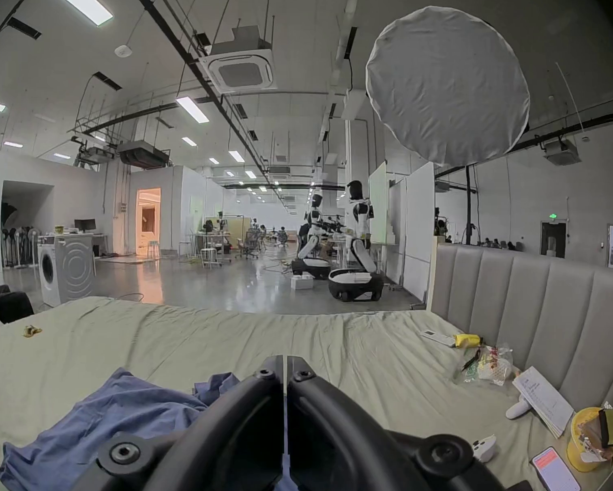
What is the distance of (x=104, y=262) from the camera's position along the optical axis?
474.7 centimetres

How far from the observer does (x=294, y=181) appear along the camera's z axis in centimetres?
786.7

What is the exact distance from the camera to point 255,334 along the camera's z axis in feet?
2.536

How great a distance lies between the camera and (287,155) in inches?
315.73

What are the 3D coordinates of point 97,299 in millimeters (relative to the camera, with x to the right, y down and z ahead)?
(-1159, 284, 893)

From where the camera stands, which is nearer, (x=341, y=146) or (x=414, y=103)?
(x=414, y=103)

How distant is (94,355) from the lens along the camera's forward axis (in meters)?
0.433

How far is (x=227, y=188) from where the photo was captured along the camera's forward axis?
7.737m

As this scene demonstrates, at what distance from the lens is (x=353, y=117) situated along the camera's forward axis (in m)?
4.626

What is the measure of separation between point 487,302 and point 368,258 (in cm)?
229.4

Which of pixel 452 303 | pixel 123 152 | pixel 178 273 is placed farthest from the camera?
pixel 123 152

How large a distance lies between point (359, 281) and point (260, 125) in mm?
6499

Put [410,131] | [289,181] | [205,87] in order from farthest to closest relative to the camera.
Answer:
[289,181]
[205,87]
[410,131]

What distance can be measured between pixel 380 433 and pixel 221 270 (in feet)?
16.530

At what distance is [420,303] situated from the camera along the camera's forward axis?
8.587 feet

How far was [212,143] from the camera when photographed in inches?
280.12

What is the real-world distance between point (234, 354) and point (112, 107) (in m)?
7.857

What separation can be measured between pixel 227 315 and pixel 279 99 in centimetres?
680.8

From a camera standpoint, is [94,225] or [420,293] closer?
[420,293]

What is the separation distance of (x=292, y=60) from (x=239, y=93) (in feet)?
6.846

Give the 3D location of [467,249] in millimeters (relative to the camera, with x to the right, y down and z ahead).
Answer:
(665, 5, 805)

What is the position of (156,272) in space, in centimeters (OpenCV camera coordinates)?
(-319.6, 53.2, 418.7)
